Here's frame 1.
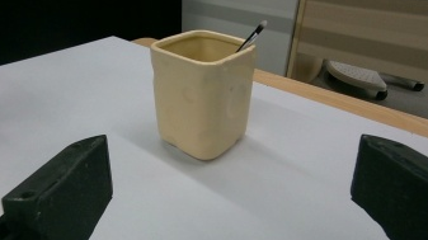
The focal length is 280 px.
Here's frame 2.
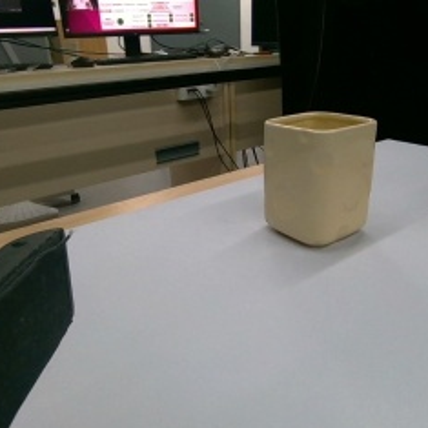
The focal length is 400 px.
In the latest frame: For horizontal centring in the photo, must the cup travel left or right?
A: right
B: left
B: left
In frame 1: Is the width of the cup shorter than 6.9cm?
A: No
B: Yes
A: No
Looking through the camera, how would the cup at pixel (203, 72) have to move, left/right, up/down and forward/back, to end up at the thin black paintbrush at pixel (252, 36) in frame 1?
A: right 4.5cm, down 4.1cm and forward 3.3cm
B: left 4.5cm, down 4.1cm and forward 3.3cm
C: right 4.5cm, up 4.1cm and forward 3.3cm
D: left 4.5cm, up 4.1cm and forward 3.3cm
C: right 4.5cm, up 4.1cm and forward 3.3cm
